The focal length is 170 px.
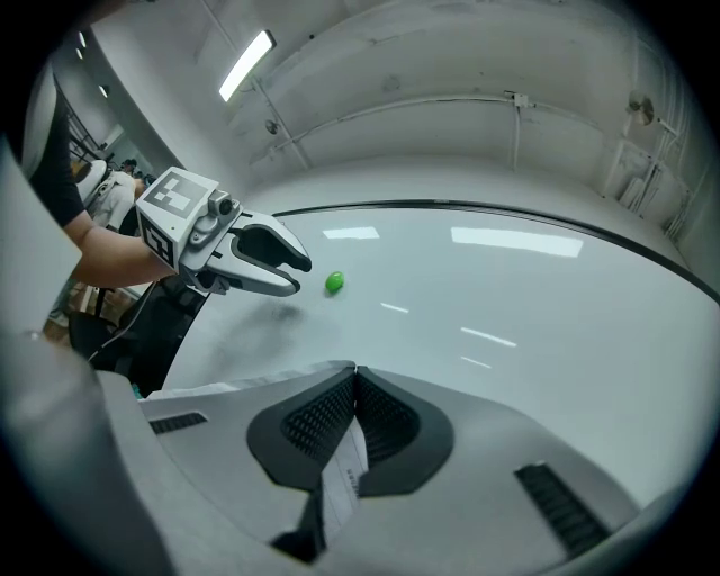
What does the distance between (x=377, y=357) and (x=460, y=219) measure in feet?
0.671

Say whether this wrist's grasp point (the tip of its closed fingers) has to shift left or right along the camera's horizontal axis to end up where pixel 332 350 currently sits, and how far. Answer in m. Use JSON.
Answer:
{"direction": "left", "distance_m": 0.024}

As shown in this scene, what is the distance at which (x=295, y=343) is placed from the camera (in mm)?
208

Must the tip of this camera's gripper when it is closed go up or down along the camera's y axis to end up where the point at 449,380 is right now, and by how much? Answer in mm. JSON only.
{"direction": "down", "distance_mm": 25}

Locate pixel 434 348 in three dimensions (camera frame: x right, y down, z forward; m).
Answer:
(0.067, 0.056, 0.140)

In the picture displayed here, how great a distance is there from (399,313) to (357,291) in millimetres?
63

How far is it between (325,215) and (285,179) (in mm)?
2633

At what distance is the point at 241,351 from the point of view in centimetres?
24.7

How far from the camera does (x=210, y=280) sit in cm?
16.3

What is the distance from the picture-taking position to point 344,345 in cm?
17.8

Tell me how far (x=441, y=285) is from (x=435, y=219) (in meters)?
0.110

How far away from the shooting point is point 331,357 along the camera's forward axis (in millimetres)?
177

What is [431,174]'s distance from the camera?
1.077m

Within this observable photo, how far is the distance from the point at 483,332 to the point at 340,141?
85.07 inches

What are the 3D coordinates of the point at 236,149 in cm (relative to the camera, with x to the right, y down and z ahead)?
(-229.3, -254.5, 222.9)

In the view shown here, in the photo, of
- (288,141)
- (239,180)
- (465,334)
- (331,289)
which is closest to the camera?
(465,334)

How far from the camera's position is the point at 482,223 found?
0.186 m

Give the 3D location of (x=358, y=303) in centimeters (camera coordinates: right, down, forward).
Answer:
(-0.2, 2.1, 20.1)

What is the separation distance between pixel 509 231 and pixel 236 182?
3.976 metres

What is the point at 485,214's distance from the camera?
190mm

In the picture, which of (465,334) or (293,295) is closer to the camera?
(465,334)

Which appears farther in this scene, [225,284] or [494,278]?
[225,284]

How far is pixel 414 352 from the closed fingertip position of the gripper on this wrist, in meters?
0.069

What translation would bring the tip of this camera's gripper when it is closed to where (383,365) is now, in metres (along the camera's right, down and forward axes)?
(0.029, 0.022, 0.045)

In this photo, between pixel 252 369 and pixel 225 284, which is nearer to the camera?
pixel 225 284

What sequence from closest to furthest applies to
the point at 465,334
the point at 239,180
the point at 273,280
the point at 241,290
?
1. the point at 465,334
2. the point at 273,280
3. the point at 241,290
4. the point at 239,180

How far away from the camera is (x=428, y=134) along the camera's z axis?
3.548 ft
